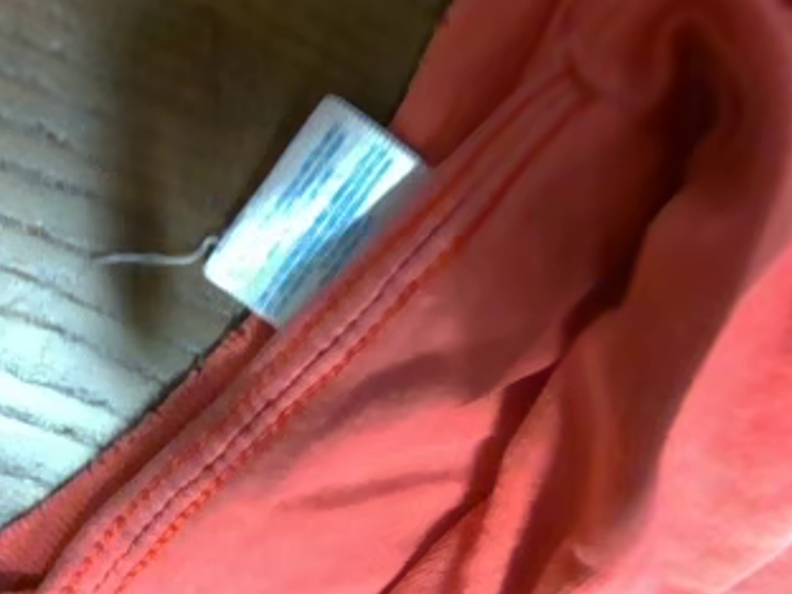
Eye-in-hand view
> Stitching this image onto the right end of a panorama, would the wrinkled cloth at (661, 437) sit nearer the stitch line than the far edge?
no
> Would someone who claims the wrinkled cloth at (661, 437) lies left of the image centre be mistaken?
yes
